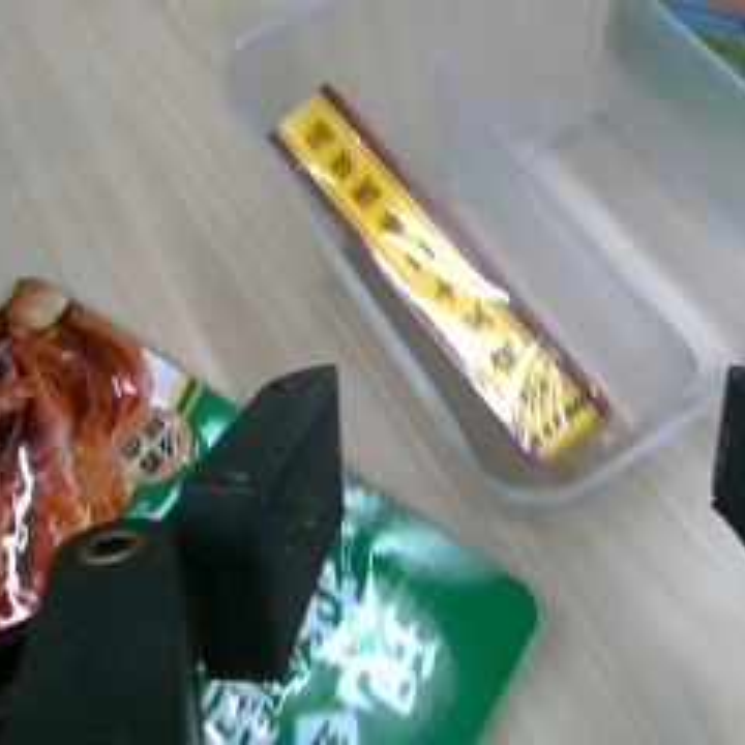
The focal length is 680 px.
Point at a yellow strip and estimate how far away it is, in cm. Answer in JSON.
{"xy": [547, 411], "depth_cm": 16.0}
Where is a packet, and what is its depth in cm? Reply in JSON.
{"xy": [45, 429], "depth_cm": 21.8}
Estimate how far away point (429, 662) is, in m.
0.19
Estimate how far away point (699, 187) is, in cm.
25.0
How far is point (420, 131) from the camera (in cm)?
23.7
